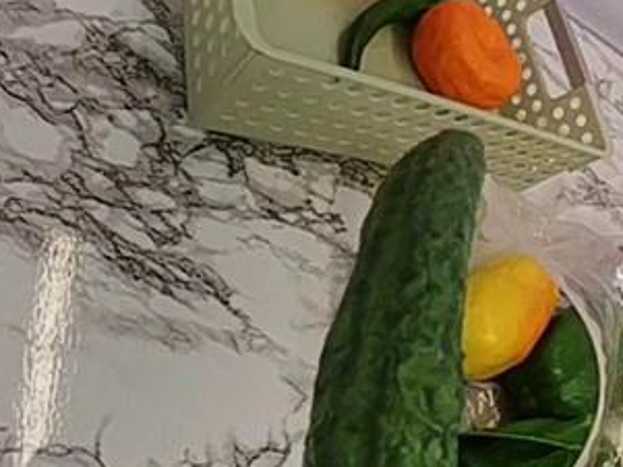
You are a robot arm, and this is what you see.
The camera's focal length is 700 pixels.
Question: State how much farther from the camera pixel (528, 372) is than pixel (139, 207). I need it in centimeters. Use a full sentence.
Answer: The difference in camera distance, pixel (528, 372) minus pixel (139, 207), is 6.2 cm.

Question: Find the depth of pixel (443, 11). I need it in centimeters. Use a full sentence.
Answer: The z-distance from the camera to pixel (443, 11) is 45.5 cm.

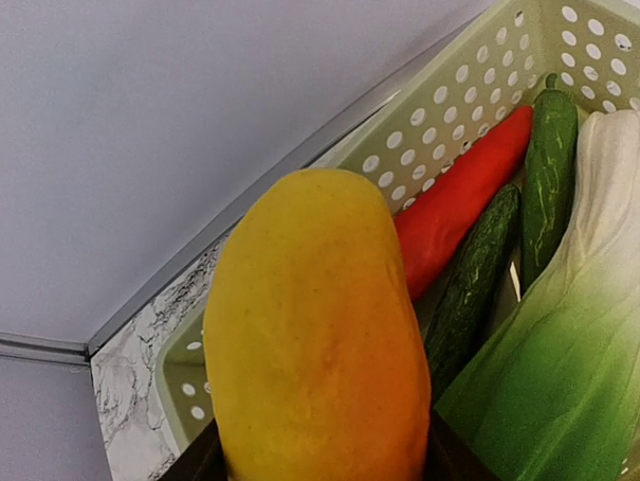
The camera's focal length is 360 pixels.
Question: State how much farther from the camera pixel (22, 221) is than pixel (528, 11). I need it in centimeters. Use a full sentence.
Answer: The difference in camera distance, pixel (22, 221) minus pixel (528, 11), is 11.9 cm.

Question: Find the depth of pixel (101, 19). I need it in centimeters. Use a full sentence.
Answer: The z-distance from the camera to pixel (101, 19) is 15.6 cm.

